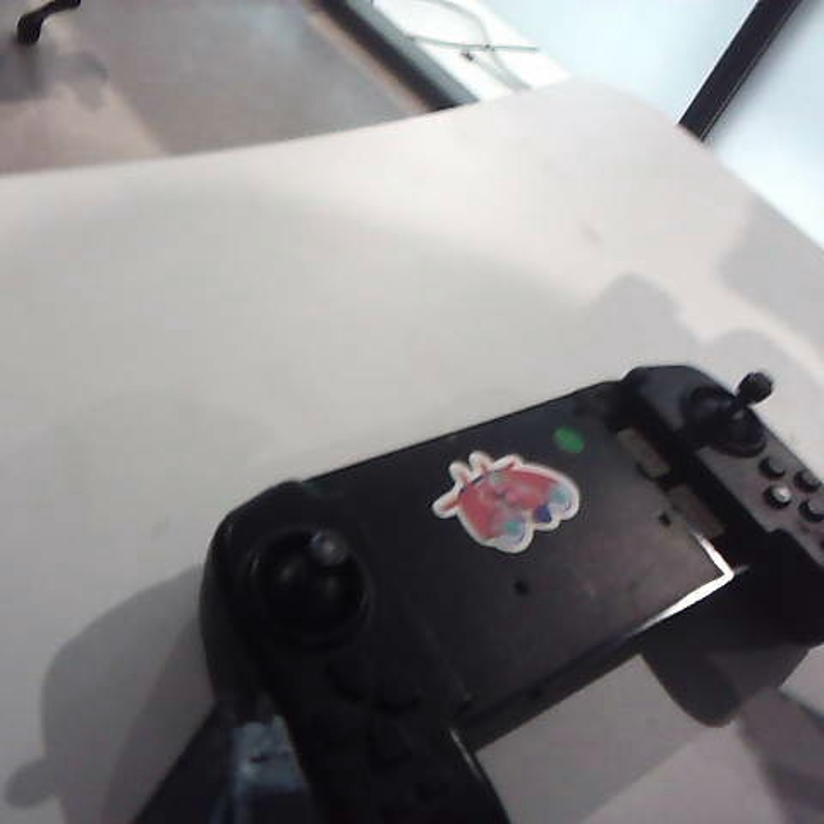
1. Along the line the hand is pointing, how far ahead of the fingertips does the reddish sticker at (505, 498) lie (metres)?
0.135 metres forward.
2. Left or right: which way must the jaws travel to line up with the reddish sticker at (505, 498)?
The answer is right.
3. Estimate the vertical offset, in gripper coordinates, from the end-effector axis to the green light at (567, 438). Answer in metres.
Move 0.057 metres down.
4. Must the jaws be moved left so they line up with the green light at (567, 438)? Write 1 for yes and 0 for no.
0
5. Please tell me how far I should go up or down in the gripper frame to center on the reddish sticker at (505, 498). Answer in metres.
It's 0.061 metres down.
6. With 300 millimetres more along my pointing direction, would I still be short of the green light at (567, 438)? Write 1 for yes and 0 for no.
0
